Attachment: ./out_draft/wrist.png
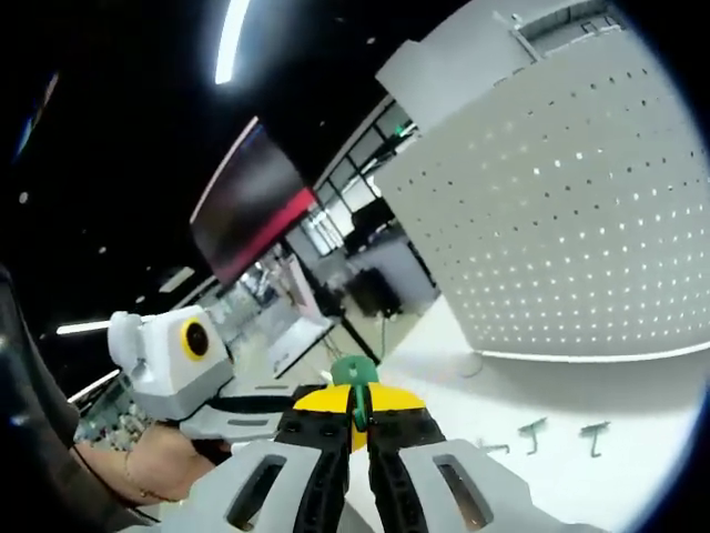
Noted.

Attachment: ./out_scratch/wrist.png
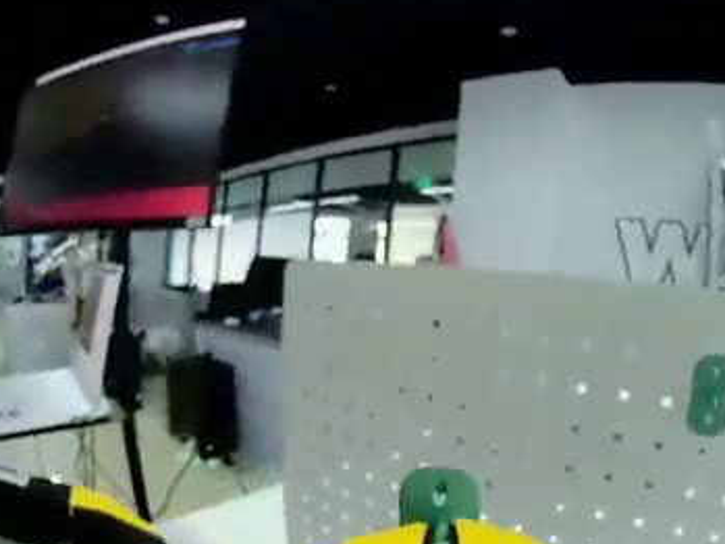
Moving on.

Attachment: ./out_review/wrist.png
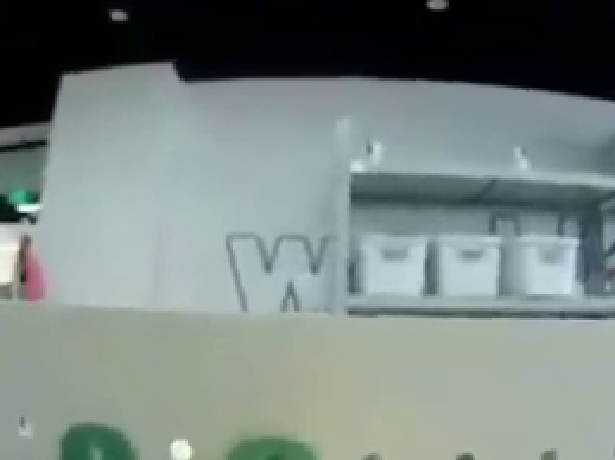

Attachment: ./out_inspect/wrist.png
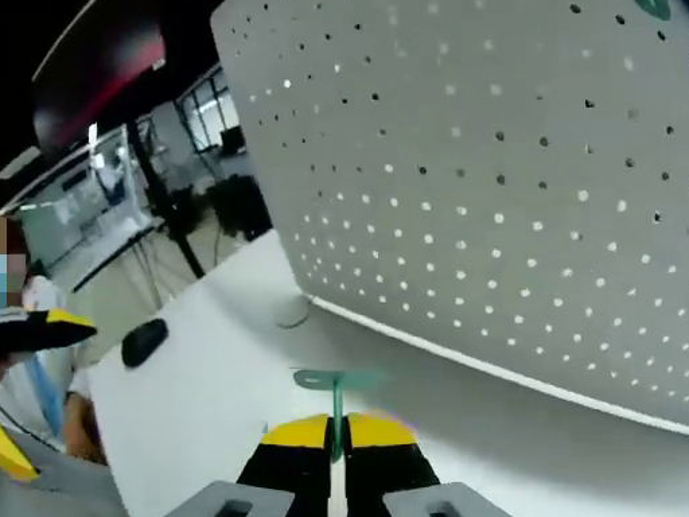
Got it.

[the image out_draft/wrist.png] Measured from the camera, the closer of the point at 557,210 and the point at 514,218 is the point at 557,210.
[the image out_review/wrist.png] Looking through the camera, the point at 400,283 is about two hundred three centimetres away.
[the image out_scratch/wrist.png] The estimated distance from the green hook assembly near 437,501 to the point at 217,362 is two hundred sixty centimetres.
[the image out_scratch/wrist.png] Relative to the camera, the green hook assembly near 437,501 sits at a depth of twelve centimetres.
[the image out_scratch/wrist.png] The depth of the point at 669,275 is two hundred fourteen centimetres.
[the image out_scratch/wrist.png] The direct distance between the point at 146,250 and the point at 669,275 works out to five hundred thirty-seven centimetres.
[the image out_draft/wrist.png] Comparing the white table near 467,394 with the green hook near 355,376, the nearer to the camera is the green hook.
